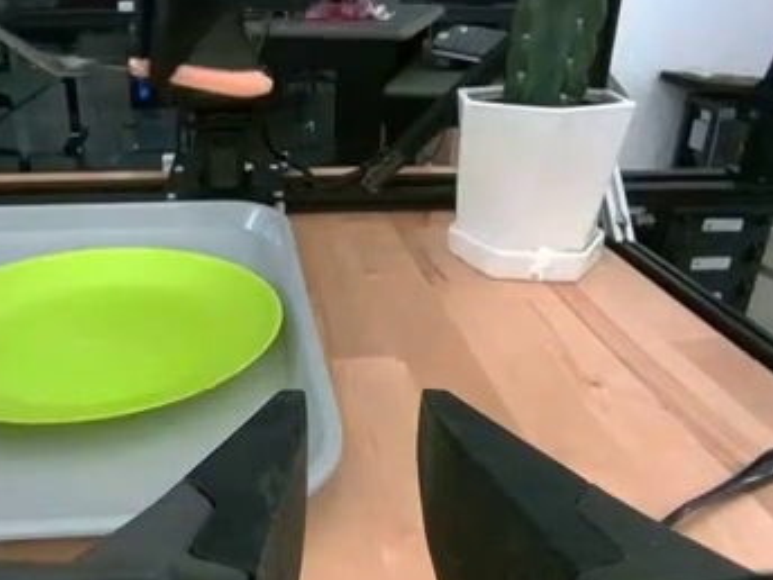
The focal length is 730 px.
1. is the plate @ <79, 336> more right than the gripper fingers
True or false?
False
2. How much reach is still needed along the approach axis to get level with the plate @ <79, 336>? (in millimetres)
353 mm from the fingertips.
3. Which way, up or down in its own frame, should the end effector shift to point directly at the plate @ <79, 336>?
Shift down.
